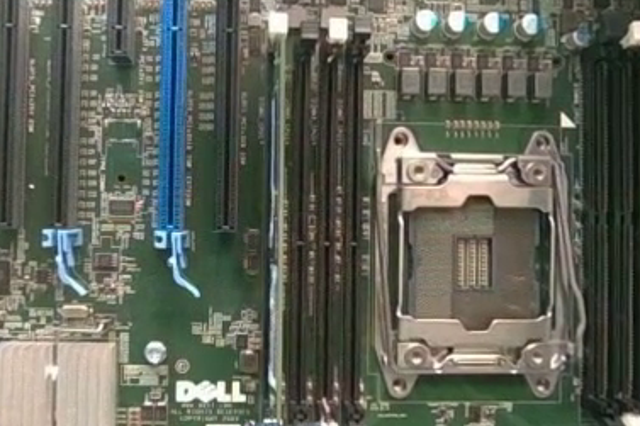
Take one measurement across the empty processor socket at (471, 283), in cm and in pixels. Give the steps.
Real size ~ 8.5 cm
Edges: (471, 153), (471, 374)
Size in pixels = 374 - 153 = 221 px
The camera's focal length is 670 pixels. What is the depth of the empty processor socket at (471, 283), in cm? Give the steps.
Depth = focal length * real size / size in pixels = 670 * 8.5 / 221 = 25.8 cm
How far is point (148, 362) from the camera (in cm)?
25.6
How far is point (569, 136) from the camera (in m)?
0.265
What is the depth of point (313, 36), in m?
0.243
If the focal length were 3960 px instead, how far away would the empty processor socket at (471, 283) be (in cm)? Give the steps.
Depth = focal length * real size / size in pixels = 3960 * 8.5 / 221 = 152.3 cm
